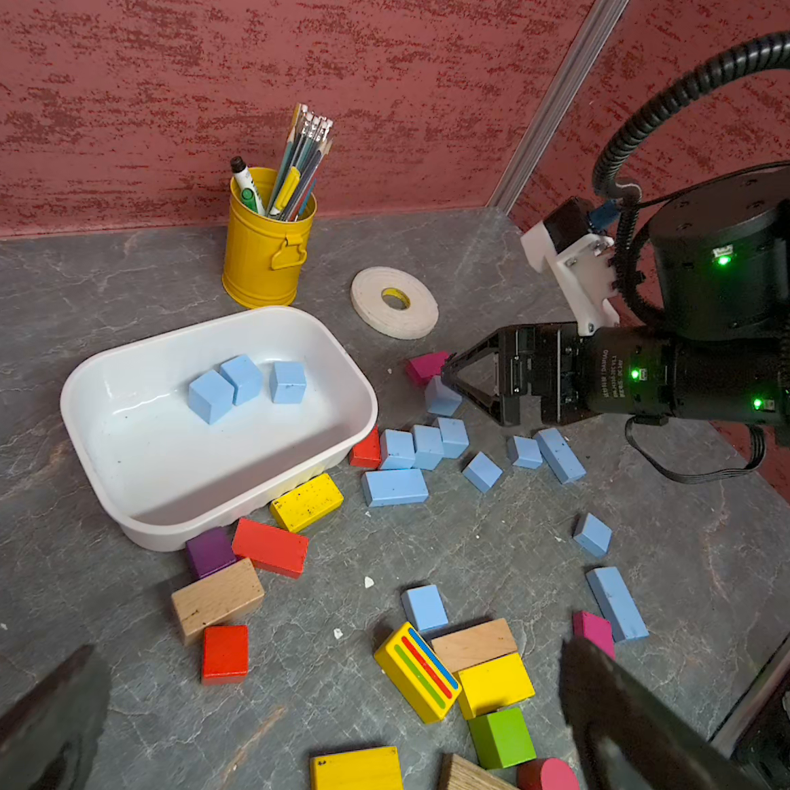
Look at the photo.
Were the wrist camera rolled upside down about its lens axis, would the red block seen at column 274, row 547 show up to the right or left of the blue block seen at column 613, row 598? Right
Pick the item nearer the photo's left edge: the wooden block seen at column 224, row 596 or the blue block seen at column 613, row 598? The wooden block
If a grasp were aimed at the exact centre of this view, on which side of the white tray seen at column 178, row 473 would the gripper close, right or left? Right
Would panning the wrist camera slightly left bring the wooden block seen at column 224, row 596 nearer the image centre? Yes
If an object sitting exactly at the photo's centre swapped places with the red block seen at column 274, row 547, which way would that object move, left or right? Left
